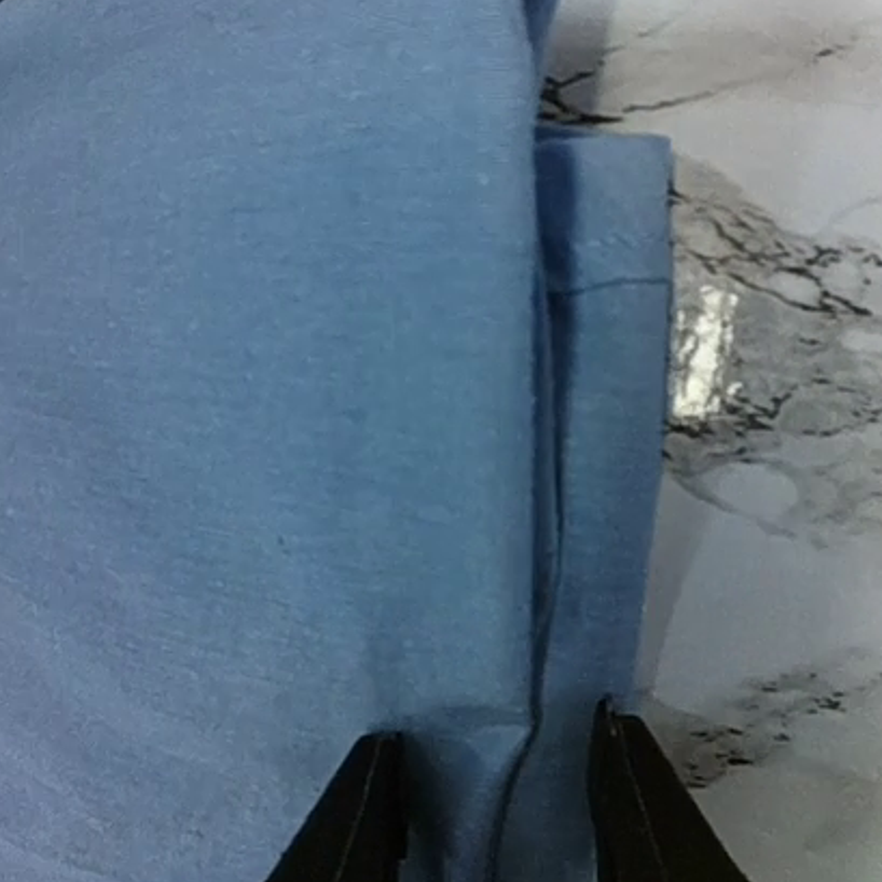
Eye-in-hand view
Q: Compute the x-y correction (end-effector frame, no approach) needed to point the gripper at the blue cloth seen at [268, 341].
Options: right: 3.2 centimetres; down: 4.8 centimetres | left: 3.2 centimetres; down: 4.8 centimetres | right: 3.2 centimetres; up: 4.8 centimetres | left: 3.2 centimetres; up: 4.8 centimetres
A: left: 3.2 centimetres; up: 4.8 centimetres
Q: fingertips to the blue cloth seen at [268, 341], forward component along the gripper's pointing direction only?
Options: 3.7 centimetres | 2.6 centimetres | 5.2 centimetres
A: 3.7 centimetres
